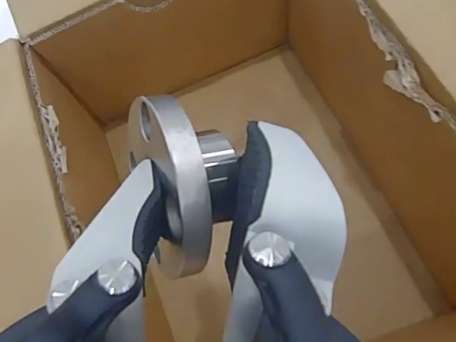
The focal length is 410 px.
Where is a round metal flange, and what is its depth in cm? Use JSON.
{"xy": [162, 134], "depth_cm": 11.9}
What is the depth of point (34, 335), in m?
0.074
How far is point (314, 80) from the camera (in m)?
0.405
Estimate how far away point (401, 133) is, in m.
0.276
